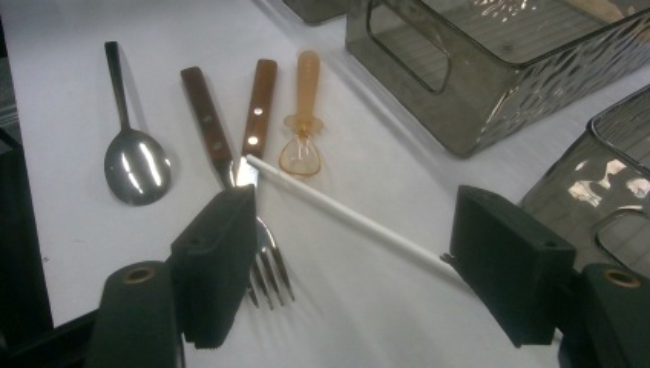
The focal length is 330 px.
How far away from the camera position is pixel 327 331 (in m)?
0.17

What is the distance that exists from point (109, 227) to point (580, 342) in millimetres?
216

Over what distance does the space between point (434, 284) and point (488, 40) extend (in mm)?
242

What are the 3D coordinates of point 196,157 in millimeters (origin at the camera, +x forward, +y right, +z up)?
(223, -85, 18)

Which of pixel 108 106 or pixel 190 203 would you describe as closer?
pixel 190 203

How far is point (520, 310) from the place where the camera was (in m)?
0.07

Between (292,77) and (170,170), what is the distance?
12.1 cm

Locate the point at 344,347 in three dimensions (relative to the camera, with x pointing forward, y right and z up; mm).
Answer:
(161, 9, -79)

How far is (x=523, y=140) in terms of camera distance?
0.785 ft

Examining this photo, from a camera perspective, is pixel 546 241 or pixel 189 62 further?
pixel 189 62

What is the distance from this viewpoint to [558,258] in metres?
0.07

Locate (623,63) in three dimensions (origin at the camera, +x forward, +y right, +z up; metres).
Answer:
(0.250, 0.225, 0.091)

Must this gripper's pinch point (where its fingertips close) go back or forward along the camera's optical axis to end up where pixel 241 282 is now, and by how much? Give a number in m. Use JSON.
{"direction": "back", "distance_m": 0.028}

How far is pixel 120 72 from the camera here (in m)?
0.26

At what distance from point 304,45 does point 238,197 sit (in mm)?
241

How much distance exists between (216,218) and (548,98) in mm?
235

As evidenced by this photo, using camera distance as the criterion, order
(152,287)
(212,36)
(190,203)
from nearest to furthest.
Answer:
1. (152,287)
2. (190,203)
3. (212,36)

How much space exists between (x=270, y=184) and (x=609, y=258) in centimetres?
18.1

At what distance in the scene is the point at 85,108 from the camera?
24.5 centimetres

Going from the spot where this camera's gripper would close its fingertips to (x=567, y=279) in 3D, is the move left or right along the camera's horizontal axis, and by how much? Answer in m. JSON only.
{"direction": "right", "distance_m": 0.041}

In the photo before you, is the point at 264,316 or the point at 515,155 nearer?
the point at 264,316

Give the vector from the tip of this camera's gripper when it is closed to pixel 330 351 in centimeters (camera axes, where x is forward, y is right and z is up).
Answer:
(4.7, -0.6, -7.4)

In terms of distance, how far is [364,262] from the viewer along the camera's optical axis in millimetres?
185

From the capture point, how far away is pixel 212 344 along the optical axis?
71 millimetres

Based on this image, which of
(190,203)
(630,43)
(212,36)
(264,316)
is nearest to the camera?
(264,316)

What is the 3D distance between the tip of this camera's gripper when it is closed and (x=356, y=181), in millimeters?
104

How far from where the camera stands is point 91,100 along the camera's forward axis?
0.25m
